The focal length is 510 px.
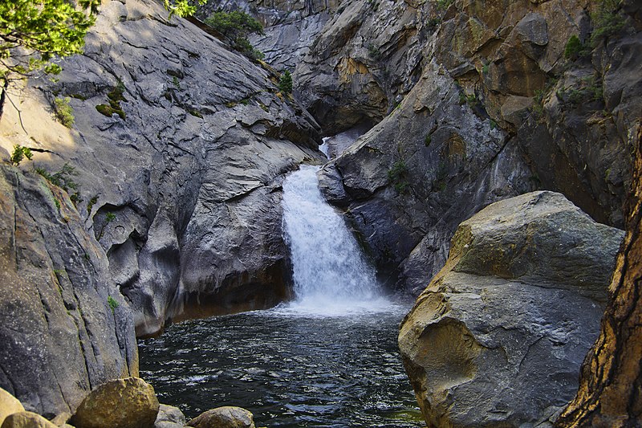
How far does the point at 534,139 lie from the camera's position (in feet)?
60.3

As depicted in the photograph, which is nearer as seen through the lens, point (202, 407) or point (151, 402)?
point (151, 402)

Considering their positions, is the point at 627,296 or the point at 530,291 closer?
the point at 627,296

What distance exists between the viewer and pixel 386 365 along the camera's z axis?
38.1ft

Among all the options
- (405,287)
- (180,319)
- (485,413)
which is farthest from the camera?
(405,287)

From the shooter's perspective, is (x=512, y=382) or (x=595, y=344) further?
(x=512, y=382)

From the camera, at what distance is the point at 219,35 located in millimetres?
31766

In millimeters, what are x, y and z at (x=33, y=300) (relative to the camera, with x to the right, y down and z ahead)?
(-4015, 1209, 7113)

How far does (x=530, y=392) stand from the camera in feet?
20.8

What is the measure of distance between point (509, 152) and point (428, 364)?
14.7 metres

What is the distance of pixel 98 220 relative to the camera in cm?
1475

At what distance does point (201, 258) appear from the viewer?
1906 centimetres

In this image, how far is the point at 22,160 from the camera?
12.4 m

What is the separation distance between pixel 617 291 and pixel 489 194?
1731cm

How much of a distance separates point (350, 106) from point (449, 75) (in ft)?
41.1

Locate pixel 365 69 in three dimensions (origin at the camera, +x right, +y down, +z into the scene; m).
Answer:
(2.81, -9.10, 32.12)

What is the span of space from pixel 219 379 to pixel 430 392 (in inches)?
207

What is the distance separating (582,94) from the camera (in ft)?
51.9

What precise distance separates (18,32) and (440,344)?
7752mm

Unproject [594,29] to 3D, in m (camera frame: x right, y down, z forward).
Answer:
(8.66, -5.85, 16.16)

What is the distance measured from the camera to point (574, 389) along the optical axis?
627 centimetres

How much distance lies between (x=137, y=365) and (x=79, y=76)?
13350mm

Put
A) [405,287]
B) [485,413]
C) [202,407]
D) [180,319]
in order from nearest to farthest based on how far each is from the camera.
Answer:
[485,413] < [202,407] < [180,319] < [405,287]
